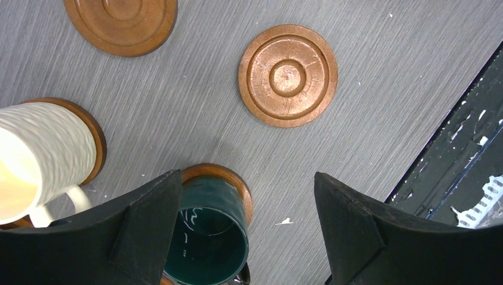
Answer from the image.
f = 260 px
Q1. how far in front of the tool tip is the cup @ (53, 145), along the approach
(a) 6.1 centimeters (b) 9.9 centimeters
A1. (a) 6.1 centimeters

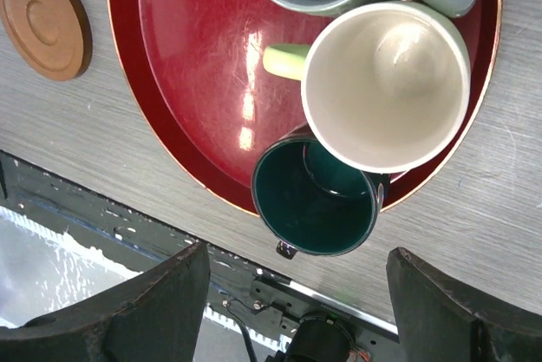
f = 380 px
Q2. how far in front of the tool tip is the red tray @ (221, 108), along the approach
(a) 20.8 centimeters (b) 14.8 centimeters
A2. (a) 20.8 centimeters

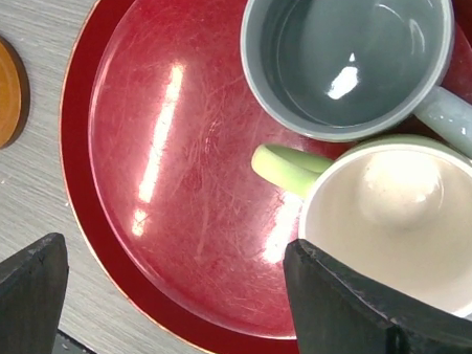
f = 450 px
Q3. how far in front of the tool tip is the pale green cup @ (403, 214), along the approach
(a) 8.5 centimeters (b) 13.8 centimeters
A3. (a) 8.5 centimeters

